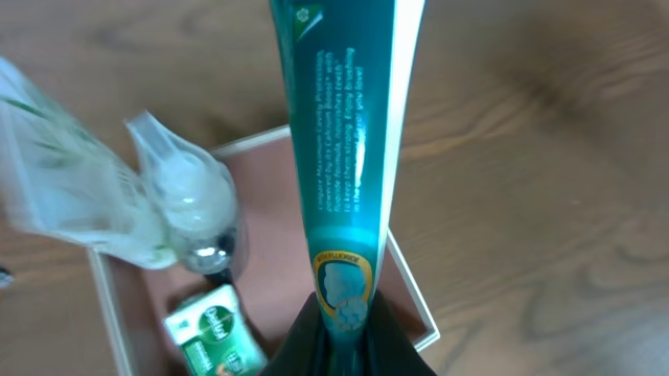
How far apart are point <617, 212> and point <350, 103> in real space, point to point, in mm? 512 millimeters
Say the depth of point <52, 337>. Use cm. 27 centimeters
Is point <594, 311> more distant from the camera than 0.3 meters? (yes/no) yes
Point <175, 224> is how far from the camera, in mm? 195 millimeters
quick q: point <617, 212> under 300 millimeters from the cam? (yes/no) no
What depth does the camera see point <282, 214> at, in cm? 34 centimeters
